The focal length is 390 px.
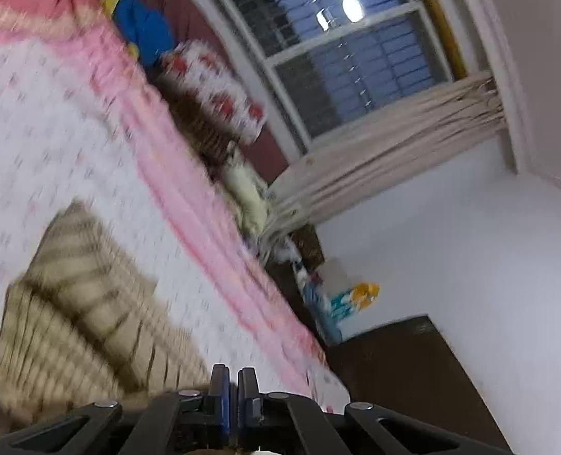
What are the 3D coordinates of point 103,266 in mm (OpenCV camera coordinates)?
(-180, 36, 360)

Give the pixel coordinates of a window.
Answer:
(340,37)

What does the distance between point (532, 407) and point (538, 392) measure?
3.18 inches

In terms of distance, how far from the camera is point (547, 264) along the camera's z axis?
1833 millimetres

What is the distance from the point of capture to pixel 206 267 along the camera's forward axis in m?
0.84

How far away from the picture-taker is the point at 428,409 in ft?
4.56

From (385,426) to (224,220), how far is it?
1189 millimetres

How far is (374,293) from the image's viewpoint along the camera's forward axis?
89.25 inches

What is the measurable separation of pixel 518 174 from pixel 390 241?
3.995 feet

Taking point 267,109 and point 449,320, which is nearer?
point 449,320

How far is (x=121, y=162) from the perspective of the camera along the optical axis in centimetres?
62.7

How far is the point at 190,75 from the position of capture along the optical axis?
5.324ft

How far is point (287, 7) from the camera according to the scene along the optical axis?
2.30 m

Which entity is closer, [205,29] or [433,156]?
[205,29]

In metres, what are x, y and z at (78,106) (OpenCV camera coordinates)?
(-0.312, -0.206, 0.532)

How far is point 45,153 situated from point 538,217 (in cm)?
265.6

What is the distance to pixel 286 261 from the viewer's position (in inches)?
91.19

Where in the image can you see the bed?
(36, 145)

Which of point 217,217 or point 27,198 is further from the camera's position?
point 217,217
